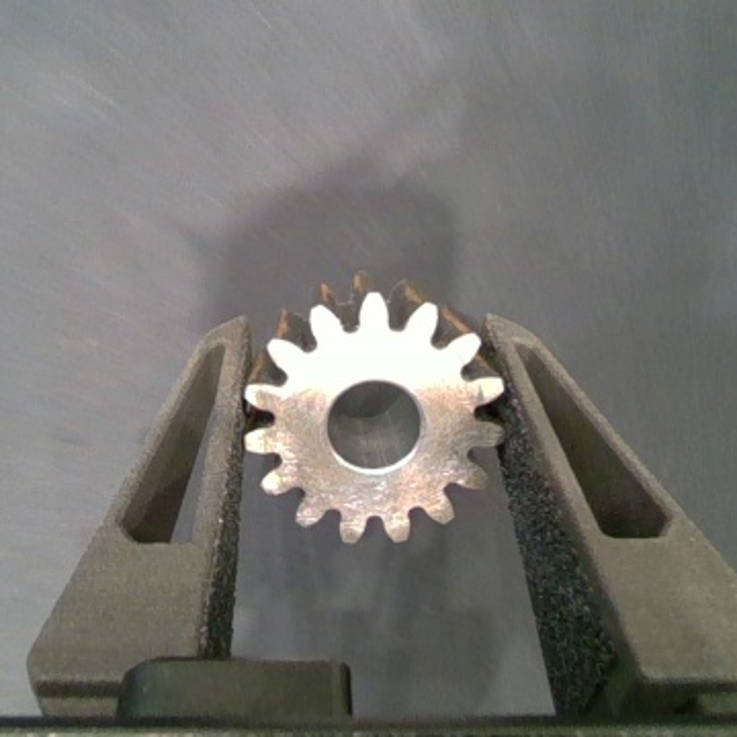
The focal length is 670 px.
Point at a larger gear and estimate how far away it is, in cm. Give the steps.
Location: (377, 428)
Opposite edges: (318, 521), (435, 305)
Apparent span = sqrt((435 - 318)**2 + (521 - 305)**2) = 246 px
True span ~ 4.1 cm
Depth = focal length * true span / apparent span = 670 * 4.1 / 246 = 11.2 cm
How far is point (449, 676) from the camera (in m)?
0.17
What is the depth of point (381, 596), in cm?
16.8
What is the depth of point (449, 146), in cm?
14.7
